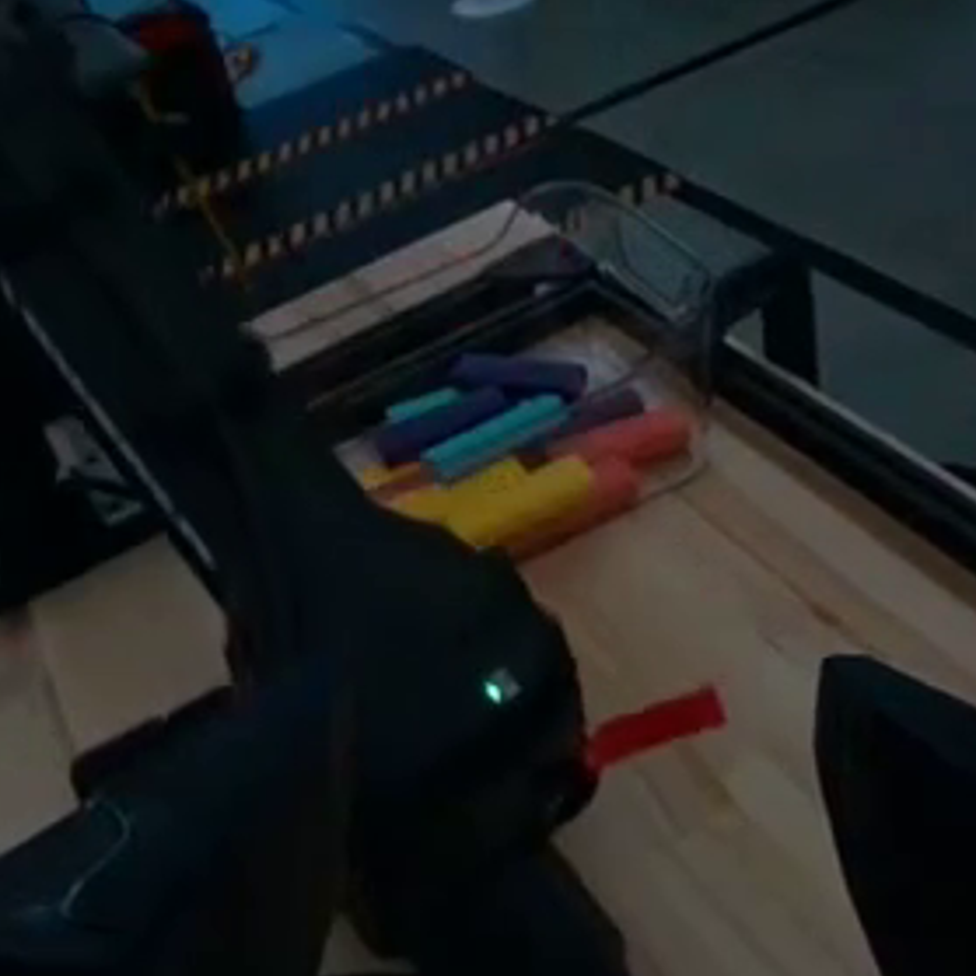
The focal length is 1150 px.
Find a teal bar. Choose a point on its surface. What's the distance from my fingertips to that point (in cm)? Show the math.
Where the fingertips would meet: at (595, 704), depth ≈ 10.9 cm
Teal bar: at (481, 446), depth ≈ 60.2 cm
Forward = object depth - fingertip depth = 60.2 - 10.9 = 49.3 cm
Right of the fingertips ≈ -1.2 cm
Down from the fingertips ≈ -5.2 cm
Total distance = √(forward² + right² + down²) = √(49.3² + (-1.2)² + (-5.2)²) = 49.6 cm
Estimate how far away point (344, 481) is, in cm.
27.8
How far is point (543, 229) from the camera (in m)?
0.812
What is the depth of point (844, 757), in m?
0.100
